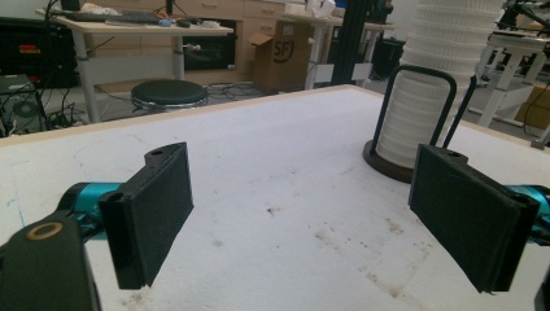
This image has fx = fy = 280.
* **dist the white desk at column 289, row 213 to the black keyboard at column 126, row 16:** 155.8 cm
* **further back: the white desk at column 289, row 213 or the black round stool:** The black round stool
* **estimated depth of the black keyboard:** 139.9 cm
